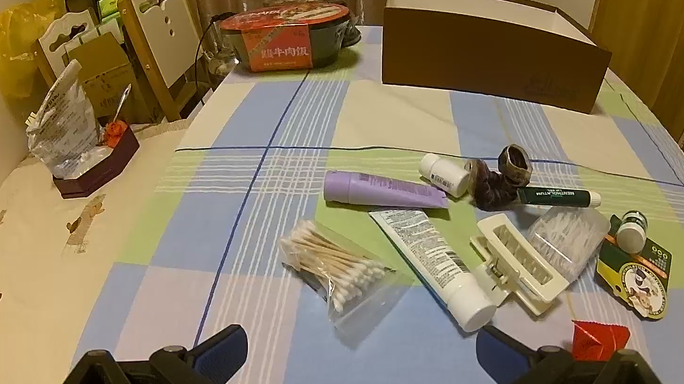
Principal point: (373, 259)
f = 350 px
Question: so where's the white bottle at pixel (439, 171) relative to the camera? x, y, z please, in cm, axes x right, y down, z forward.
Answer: 7.2, -6.8, 32.1

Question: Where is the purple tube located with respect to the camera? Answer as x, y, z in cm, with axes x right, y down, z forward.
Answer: -1.0, -4.8, 30.1

